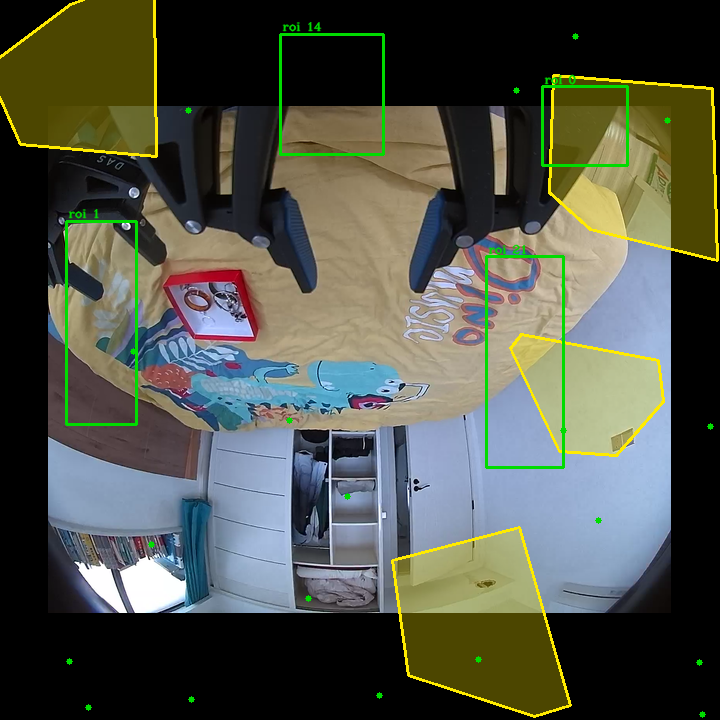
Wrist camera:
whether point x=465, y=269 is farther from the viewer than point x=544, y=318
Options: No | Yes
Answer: No
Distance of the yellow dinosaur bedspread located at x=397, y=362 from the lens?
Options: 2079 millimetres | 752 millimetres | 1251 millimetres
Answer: 752 millimetres
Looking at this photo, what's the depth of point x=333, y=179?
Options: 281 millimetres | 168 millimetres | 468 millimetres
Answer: 281 millimetres
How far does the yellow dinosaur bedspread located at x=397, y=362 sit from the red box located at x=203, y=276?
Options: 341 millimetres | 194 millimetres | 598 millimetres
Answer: 598 millimetres
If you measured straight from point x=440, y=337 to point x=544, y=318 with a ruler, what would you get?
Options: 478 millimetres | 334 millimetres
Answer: 334 millimetres
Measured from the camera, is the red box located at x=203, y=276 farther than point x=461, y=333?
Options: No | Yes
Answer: No
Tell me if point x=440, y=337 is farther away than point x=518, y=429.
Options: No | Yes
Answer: No
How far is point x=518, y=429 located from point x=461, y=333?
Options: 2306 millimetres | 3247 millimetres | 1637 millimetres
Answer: 1637 millimetres
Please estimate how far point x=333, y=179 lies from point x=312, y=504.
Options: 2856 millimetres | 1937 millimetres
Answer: 1937 millimetres
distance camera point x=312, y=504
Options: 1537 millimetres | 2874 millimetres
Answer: 1537 millimetres
